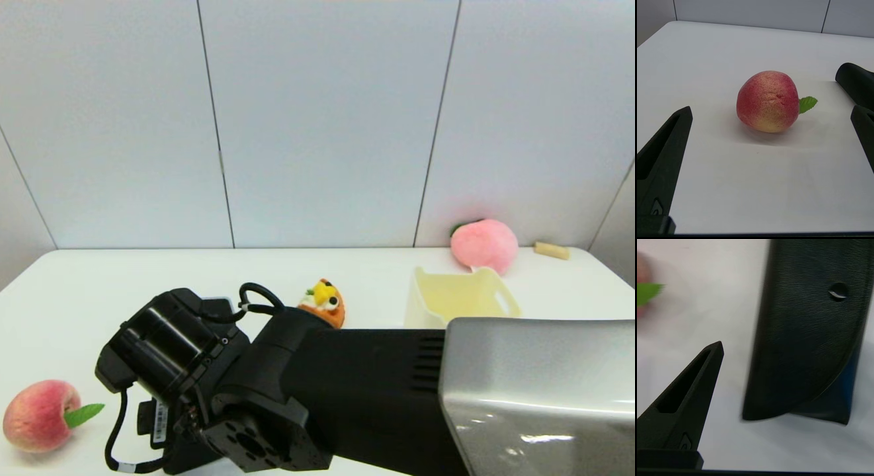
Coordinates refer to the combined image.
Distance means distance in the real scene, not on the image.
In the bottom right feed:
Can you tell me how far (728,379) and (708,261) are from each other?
12.4 centimetres

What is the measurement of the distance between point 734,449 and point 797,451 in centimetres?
7.1

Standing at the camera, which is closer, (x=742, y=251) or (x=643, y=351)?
(x=742, y=251)

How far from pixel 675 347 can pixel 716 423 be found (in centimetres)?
9.8

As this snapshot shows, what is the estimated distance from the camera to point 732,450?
242 millimetres

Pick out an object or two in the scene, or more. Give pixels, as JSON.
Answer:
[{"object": "small round snap", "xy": [838, 291]}, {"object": "glasses case", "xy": [810, 334]}]

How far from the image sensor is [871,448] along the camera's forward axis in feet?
0.603

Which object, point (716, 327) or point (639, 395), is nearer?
point (716, 327)

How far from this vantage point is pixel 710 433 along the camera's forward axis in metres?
0.252

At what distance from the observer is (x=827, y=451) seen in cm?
20.2

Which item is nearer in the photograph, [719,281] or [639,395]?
[719,281]

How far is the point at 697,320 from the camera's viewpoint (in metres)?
0.239

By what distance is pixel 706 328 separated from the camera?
9.24 inches

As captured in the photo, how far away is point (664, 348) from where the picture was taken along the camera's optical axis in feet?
0.854

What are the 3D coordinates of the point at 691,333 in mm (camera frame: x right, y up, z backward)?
(-69, 27, -244)

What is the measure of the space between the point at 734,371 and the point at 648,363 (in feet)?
0.378

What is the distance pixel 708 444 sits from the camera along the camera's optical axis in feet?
0.834

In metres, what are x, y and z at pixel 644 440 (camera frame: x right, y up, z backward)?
(-0.034, -0.026, -0.072)
